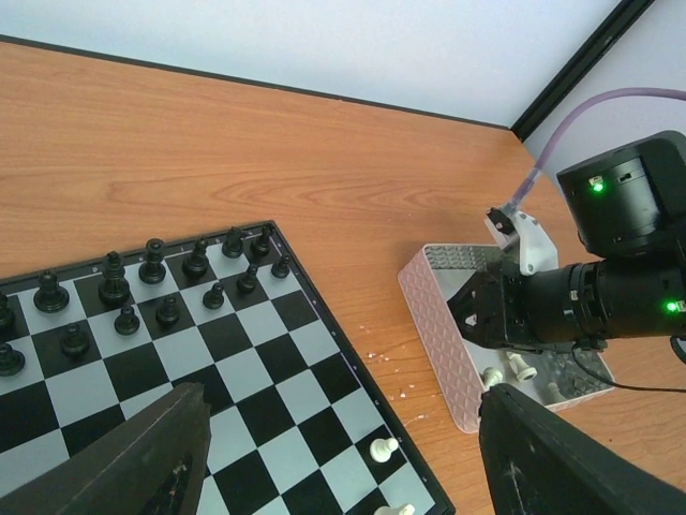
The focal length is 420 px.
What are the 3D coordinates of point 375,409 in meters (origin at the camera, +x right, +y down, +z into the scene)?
(0.028, 0.116, 0.323)

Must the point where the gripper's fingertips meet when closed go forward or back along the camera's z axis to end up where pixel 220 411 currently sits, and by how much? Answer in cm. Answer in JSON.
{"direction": "forward", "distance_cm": 18.1}

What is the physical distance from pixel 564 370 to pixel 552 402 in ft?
0.162

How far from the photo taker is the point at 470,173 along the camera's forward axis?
635mm

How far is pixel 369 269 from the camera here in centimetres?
43.1

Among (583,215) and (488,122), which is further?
(488,122)

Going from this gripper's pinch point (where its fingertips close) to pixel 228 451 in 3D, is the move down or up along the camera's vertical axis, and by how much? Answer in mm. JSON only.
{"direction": "down", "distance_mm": 87}

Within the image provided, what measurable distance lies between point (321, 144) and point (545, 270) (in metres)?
0.307

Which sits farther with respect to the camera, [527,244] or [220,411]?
[527,244]

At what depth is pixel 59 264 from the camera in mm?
306

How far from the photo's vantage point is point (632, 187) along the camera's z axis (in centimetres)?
24.7

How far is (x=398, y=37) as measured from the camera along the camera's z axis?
23.59 inches

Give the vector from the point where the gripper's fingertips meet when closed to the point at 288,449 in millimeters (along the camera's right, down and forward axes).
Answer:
(-35, 92, 184)

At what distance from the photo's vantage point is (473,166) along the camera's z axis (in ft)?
2.136

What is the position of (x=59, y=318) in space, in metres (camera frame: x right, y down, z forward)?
(-0.182, 0.039, 0.270)

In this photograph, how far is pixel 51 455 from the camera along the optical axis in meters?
0.227

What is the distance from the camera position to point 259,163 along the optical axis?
45.9cm

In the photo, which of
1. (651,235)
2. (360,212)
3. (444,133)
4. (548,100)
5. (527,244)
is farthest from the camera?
(548,100)

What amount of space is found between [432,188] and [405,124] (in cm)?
13.3

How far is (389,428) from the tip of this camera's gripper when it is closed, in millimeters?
245

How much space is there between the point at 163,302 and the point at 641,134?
760 mm

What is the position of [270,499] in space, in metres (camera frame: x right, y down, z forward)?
(-0.043, 0.148, 0.257)

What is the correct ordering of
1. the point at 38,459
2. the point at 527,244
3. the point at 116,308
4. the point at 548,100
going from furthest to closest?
the point at 548,100 → the point at 527,244 → the point at 116,308 → the point at 38,459

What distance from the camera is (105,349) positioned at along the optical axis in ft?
0.885

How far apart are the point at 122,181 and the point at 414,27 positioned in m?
0.456

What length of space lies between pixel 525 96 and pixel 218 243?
2.282 ft

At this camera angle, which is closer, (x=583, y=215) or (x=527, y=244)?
(x=583, y=215)
